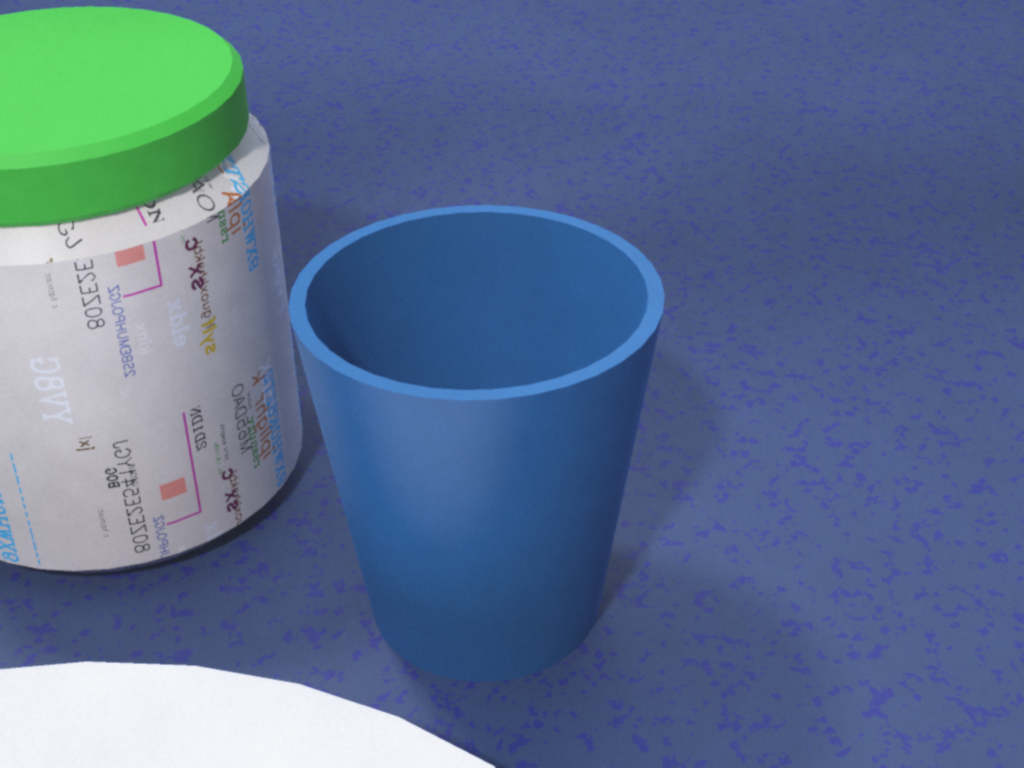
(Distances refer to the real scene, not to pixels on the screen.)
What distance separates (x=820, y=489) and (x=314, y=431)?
12.5cm

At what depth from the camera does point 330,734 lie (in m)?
0.26

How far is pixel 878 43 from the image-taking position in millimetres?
574

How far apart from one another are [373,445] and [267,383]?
71mm

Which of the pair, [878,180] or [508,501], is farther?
[878,180]

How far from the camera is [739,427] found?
365mm

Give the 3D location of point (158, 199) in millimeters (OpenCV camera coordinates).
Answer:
(-69, -36, 282)

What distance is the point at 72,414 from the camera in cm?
29.2

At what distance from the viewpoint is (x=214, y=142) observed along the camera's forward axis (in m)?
0.29

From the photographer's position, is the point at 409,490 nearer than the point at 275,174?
Yes

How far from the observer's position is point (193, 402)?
30.3 centimetres

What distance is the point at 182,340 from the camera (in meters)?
0.29

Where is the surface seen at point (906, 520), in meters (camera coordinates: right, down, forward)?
(0.091, 0.031, 0.335)

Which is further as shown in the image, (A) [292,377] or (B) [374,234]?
(A) [292,377]

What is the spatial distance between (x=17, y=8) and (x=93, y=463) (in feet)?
1.26

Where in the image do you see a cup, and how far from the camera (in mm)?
[486,470], 254 mm

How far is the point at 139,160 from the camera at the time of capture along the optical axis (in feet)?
0.90

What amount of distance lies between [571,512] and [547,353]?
0.161 feet
